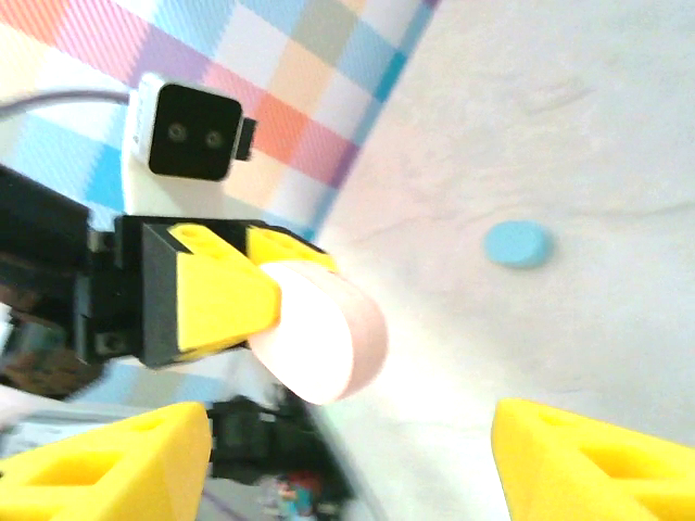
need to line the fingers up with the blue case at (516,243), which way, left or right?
right
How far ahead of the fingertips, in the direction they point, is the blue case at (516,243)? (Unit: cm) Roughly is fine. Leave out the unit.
29
